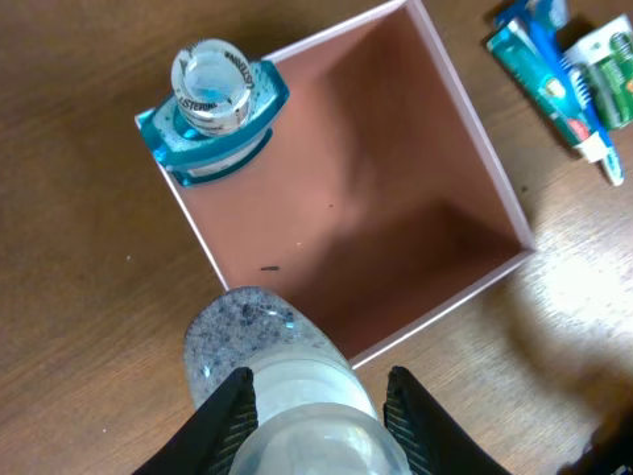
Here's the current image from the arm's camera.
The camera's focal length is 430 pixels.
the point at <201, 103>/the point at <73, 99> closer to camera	The point at <201, 103>.
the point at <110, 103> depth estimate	33 cm.
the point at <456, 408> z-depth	37 cm.
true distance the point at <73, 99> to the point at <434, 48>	26 cm.
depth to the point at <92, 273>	32 cm.
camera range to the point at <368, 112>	36 cm.
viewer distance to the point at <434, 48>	28 cm.
